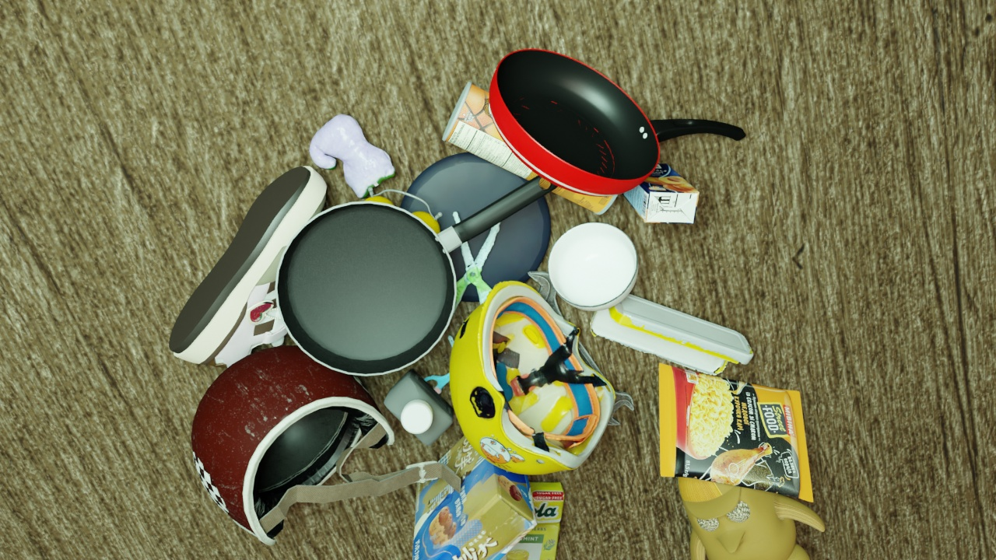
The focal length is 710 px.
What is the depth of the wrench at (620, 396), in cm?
98.0
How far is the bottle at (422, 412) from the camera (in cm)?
89.5
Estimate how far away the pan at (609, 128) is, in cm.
84.3
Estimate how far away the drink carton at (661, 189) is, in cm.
86.8
